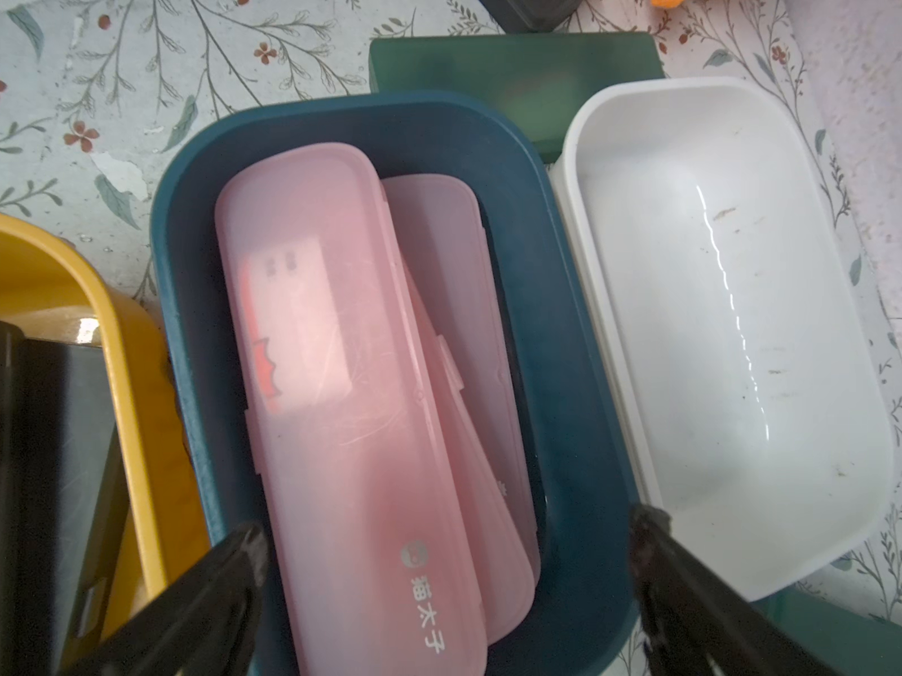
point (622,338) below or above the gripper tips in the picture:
above
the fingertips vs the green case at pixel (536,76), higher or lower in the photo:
lower
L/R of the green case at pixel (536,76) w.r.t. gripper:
right
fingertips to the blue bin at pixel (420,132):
16.8 cm
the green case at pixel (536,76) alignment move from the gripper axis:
5.6 cm to the right, then 11.7 cm up
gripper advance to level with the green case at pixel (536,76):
22.7 cm
